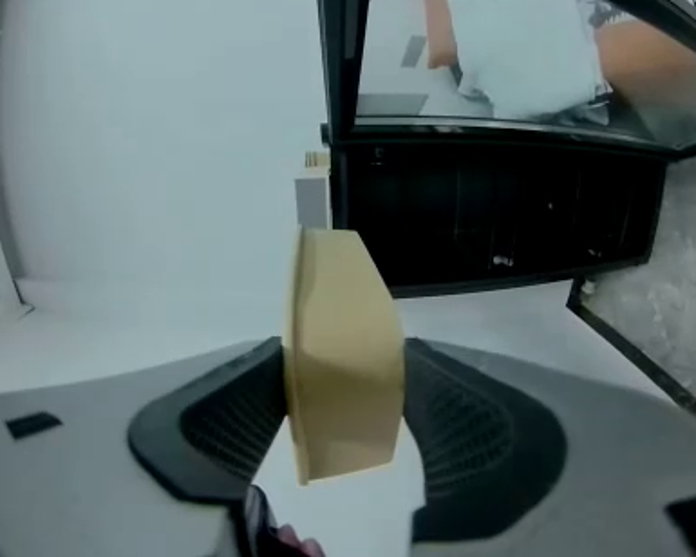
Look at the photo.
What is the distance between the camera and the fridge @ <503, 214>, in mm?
748 millimetres
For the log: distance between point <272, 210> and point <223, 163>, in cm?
22.2 centimetres
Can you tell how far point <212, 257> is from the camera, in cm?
91.8 centimetres
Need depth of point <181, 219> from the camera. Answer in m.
0.846 metres
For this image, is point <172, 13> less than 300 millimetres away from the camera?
no
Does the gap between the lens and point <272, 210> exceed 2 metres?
no
